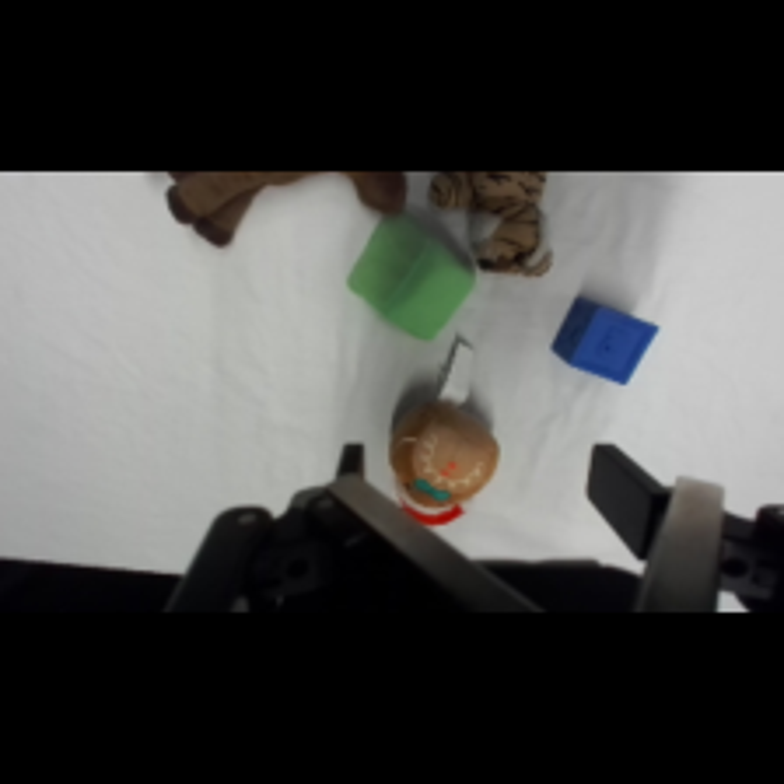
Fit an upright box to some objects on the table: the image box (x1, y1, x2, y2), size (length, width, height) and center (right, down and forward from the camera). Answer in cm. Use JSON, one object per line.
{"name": "blue block", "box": [553, 298, 658, 385], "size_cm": [6.2, 5.4, 5.4], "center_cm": [18.2, -4.8, 37.7]}
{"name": "green block", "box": [350, 214, 476, 340], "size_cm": [9.7, 7.7, 4.5], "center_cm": [1.8, -9.8, 37.3]}
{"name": "brown plush toy", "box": [388, 402, 500, 511], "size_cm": [9.3, 8.9, 8.1], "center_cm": [4.4, 5.1, 40.7]}

